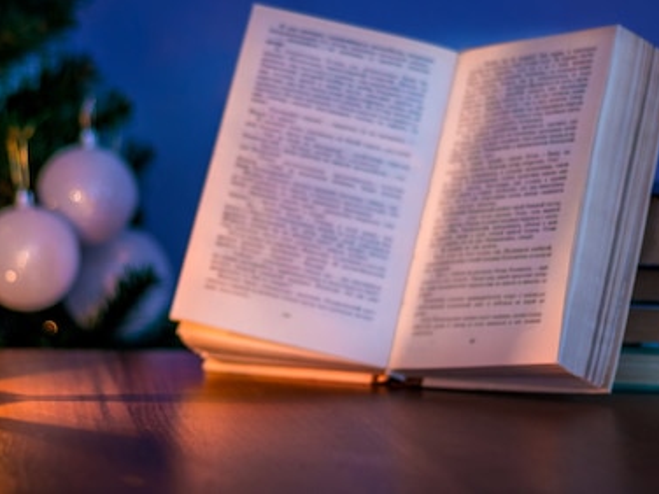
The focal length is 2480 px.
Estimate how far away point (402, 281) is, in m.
1.297
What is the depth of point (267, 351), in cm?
130.5
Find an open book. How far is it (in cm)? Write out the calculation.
Position in the image: (425, 205)
Opposite edges: (190, 244), (652, 170)
Size in pixels = sqrt((652 - 190)^2 + (244 - 170)^2) = 468 px
Physical size: about 24.5 cm
Distance = focal length * physical size / size in pixels = 2480 * 24.5 / 468 = 129.8 cm
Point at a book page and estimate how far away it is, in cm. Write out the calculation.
Position in the image: (316, 188)
Opposite edges: (277, 342), (354, 27)
Size in pixels = sqrt((354 - 277)^2 + (342 - 27)^2) = 324 px
Physical size: about 17.2 cm
Distance = focal length * physical size / size in pixels = 2480 * 17.2 / 324 = 131.7 cm
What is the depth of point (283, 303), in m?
1.296
